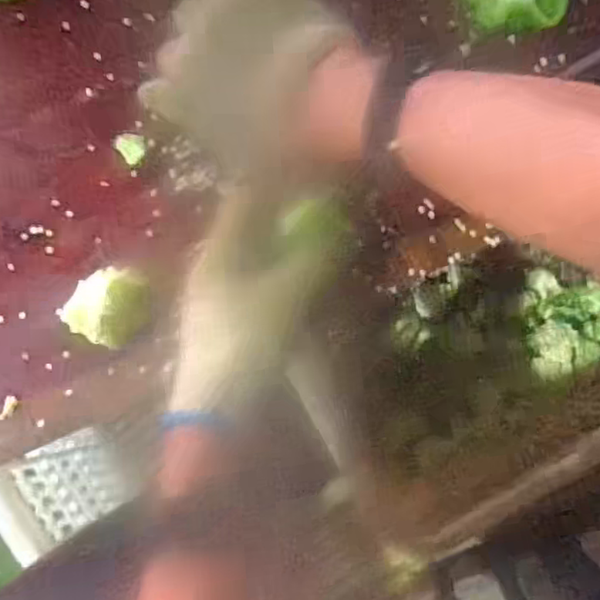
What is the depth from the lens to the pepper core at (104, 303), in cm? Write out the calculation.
Opposite edges: (59, 310), (151, 310)
Real span parallel to the image plane: about 6.1 cm
Apparent span = 151 - 59 = 92 px
Focal length: about 620 px
Depth = focal length * real span / apparent span = 620 * 6.1 / 92 = 41.1 cm
